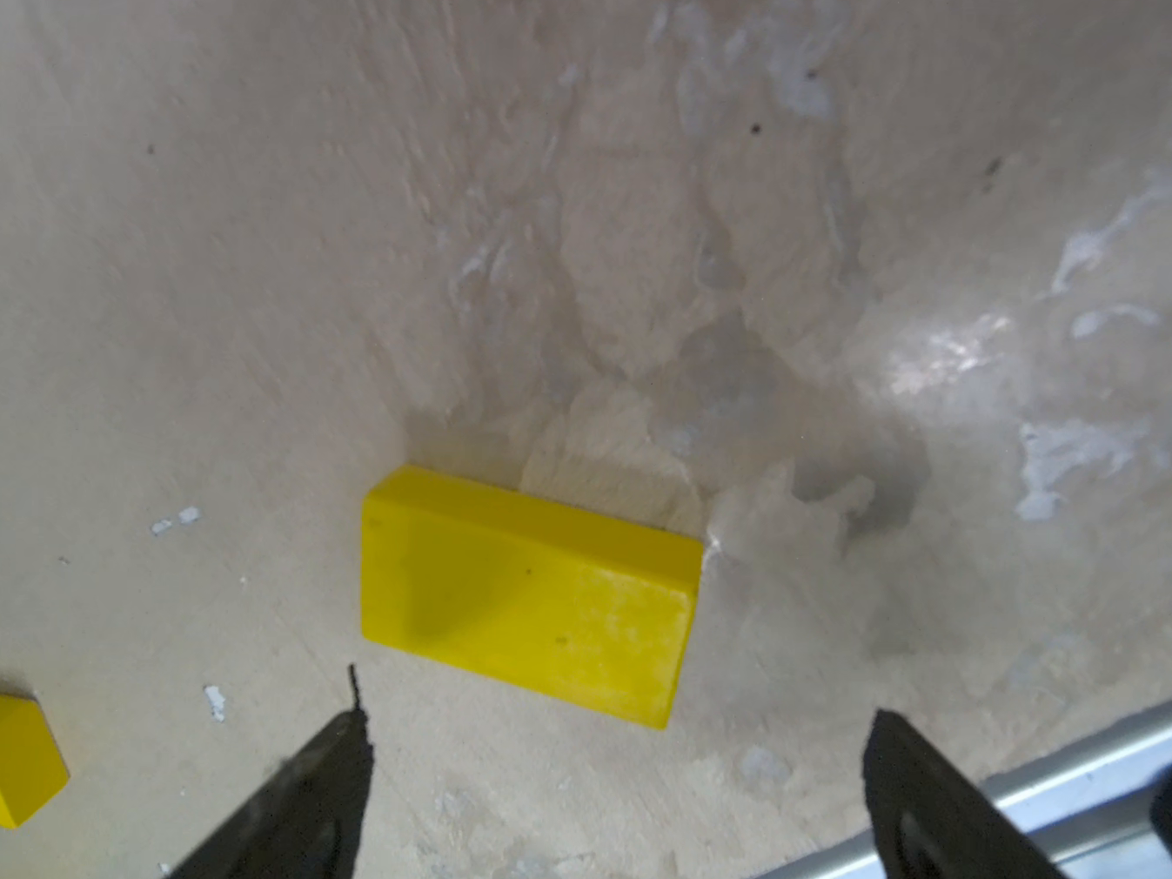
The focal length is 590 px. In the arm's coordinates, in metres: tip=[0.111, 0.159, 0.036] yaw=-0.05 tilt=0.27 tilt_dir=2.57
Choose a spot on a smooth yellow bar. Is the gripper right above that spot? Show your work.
Smooth yellow bar: pixel (515, 587)
Where the gripper would land: (626, 701)
Gap right in the picture ≈ -0.020 m
Gap up in the picture ≈ 0.019 m
Picture right, in the arm's axes = (cos(yaw), sin(yaw)) = (cos(-0.05), sin(-0.05)) = (0.999, -0.050)
Picture up, in the arm's axes = (-sin(yaw), cos(yaw)) = (0.050, 0.999)
Move = gap right · picture right + gap up · picture up = -0.020 · (0.999, -0.050) + 0.019 · (0.050, 0.999) = (-0.019, 0.020) m
New position = tip + move = (0.111, 0.159) + (-0.019, 0.020) = (0.092, 0.179) m
Distance to move = √((-0.019)² + 0.020²) = 0.028 m
Lined up (within 0.02 m)? 0.028 ≥ 0.02, so no
